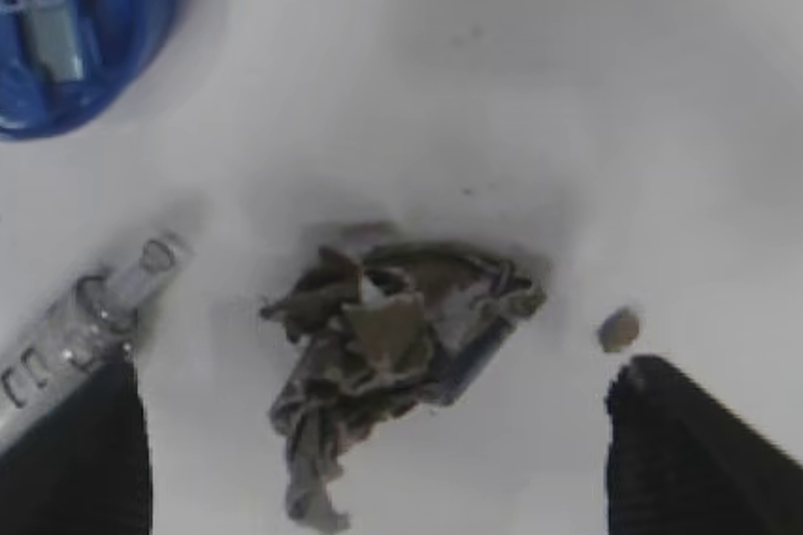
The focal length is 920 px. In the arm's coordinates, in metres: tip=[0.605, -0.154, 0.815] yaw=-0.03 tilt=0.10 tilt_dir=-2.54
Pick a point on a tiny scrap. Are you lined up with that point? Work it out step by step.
Tiny scrap: at (398, 323)
Spot straight below the gripper: (373, 386)
Gap right in the picture ≈ 0.004 m
Gap up in the picture ≈ 0.008 m
Picture right, in the arm's axes = (cos(yaw), sin(yaw)) = (cos(-0.03), sin(-0.03)) = (1.000, -0.030)
Picture up, in the arm's axes = (-sin(yaw), cos(yaw)) = (0.030, 1.000)
Move = gap right * picture right + gap up * picture up = 0.004 * (1.000, -0.030) + 0.008 * (0.030, 1.000) = (0.004, 0.008) m
Target = tip + move = (0.605, -0.154) + (0.004, 0.008) = (0.609, -0.146) m
Distance to move = sqrt(0.004^2 + 0.008^2) = 0.009 m
Lined up (within 0.02 m)? 0.009 < 0.02, so yes
